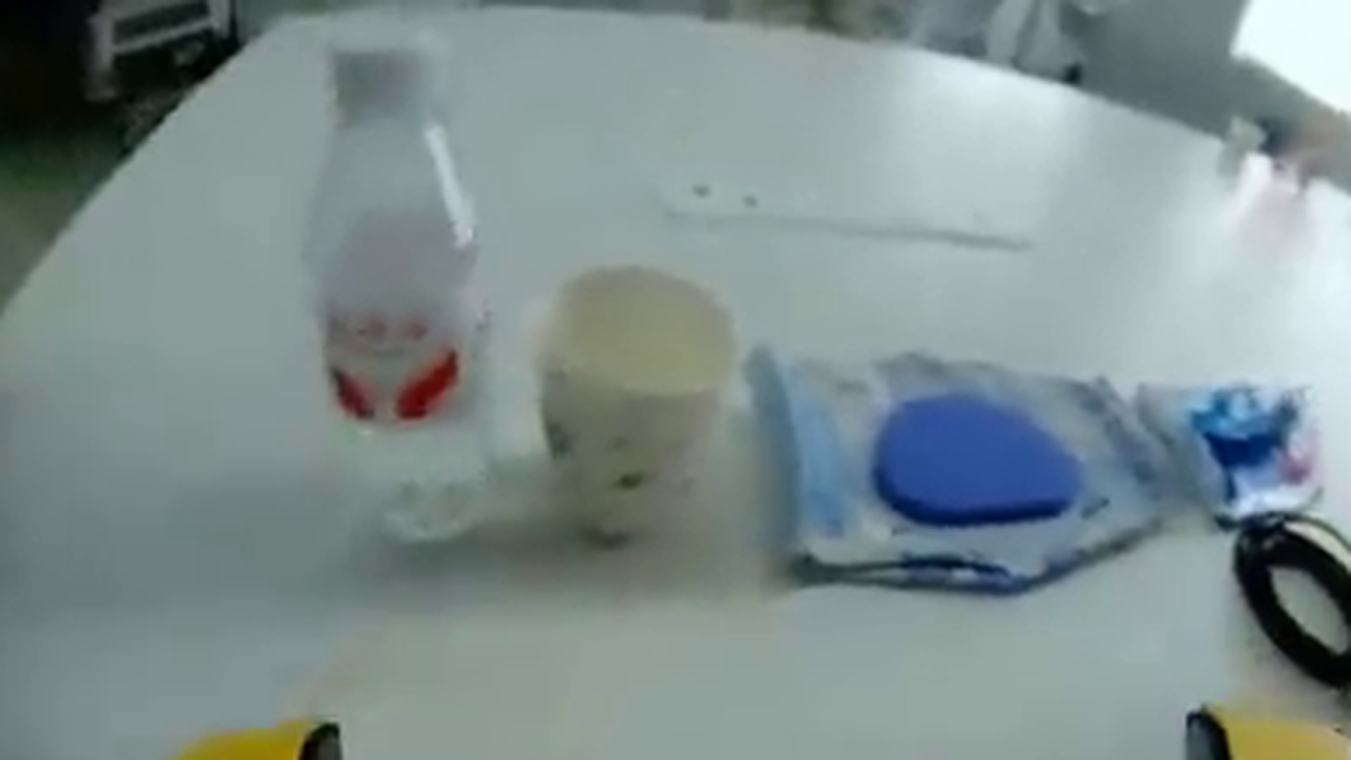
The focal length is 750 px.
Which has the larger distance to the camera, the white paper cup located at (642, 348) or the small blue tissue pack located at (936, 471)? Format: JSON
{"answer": "small blue tissue pack"}
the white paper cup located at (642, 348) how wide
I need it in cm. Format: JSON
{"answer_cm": 5.9}
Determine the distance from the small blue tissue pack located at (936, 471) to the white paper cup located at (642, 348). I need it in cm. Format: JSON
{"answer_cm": 14.7}
